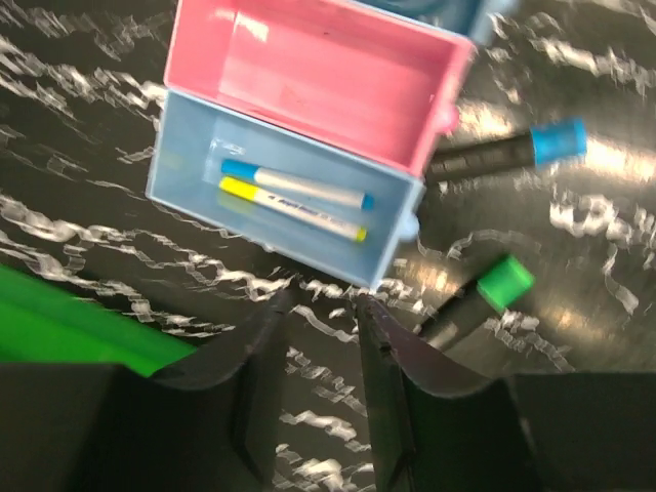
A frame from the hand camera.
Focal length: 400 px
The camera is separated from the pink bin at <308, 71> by 292 millimeters.
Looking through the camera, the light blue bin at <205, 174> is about 329 millimeters away.
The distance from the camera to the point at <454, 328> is 307 millimeters.
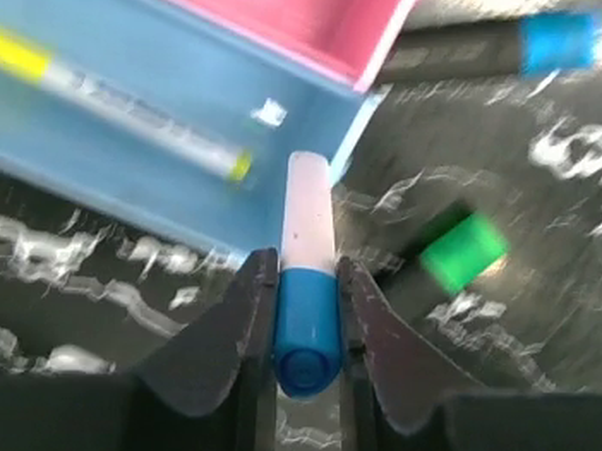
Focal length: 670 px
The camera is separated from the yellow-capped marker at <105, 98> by 277 millimeters.
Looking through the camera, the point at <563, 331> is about 347 millimeters away.
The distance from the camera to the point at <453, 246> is 308 millimeters.
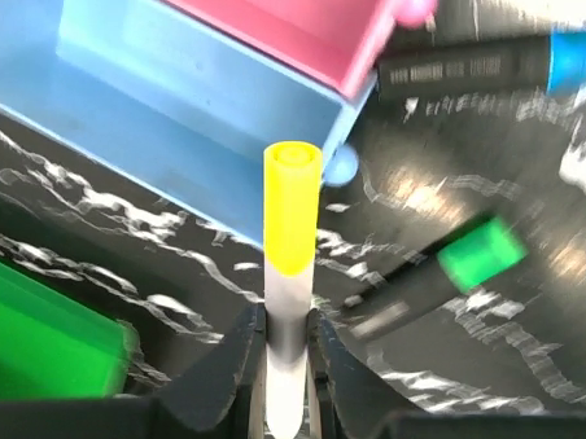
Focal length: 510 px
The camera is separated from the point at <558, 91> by 235 millimeters.
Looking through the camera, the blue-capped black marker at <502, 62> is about 222 millimeters away.
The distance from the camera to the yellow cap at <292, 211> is 109 millimeters.
